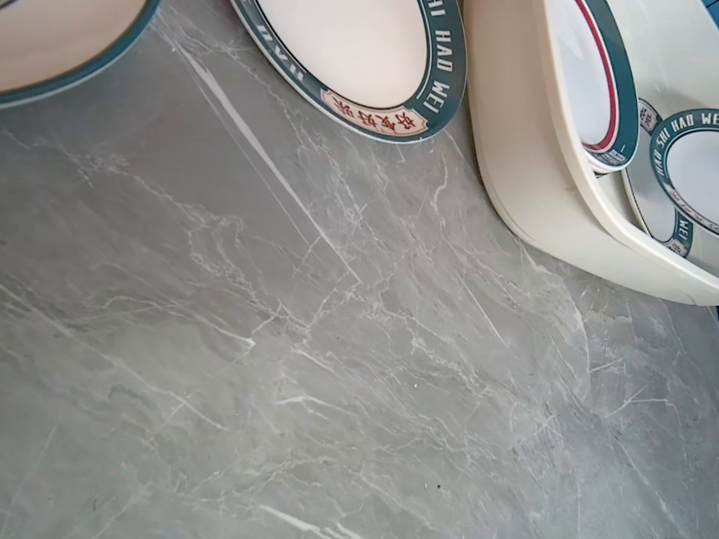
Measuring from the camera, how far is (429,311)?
0.296m

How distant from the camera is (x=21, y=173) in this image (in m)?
0.194

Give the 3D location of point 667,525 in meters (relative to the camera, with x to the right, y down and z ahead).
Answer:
(0.293, 0.228, 0.415)

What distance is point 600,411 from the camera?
1.266ft

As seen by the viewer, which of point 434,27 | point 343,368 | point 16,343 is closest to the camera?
point 16,343

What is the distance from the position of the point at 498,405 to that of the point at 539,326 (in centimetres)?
7.9

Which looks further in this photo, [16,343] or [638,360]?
[638,360]

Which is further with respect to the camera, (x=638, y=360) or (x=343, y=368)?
(x=638, y=360)

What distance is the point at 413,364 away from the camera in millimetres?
280

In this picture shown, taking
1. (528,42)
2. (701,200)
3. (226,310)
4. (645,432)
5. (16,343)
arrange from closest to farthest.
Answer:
(16,343)
(226,310)
(528,42)
(645,432)
(701,200)

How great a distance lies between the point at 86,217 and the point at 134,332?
0.147 ft

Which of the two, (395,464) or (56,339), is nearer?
(56,339)

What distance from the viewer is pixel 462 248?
1.072ft

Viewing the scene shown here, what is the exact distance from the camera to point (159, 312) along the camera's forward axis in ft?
0.687

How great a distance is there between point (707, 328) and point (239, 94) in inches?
24.86

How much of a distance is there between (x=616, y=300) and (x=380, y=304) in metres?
0.292

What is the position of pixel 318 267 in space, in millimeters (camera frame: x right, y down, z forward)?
(-19, 0, 258)

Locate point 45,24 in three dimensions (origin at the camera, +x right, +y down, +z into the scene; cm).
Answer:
(-11.8, -8.7, 20.8)

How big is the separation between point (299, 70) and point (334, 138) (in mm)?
38

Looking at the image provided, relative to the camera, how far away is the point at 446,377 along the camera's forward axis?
0.293m

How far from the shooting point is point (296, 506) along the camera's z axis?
22.2 cm

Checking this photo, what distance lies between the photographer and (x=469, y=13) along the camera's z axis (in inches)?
14.17

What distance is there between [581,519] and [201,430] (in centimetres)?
29.1
